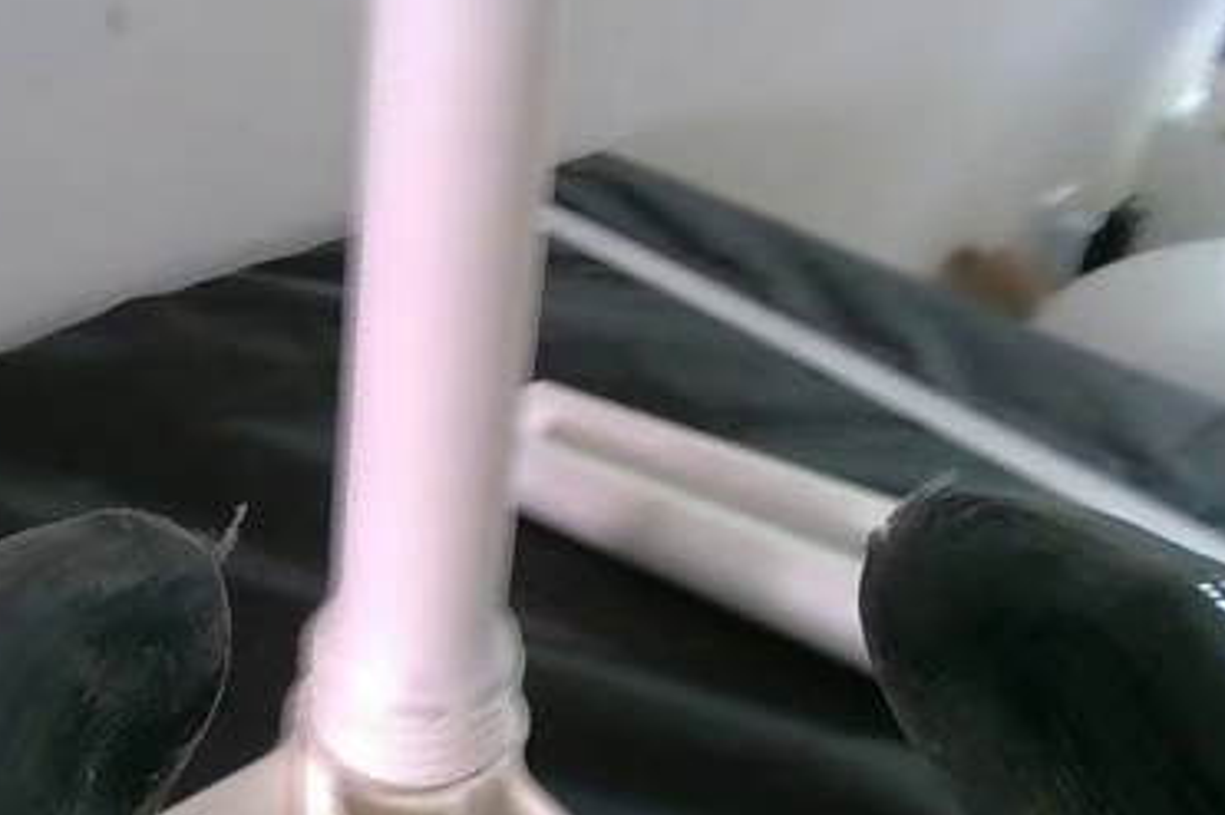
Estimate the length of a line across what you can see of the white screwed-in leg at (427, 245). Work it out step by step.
True size ≈ 3.4 cm
Edges: (357, 242), (538, 252)
Size in the image = √((538 − 357)² + (252 − 242)²) = 181 px
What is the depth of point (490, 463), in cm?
27.0
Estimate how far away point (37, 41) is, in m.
0.479
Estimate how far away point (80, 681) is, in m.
0.075
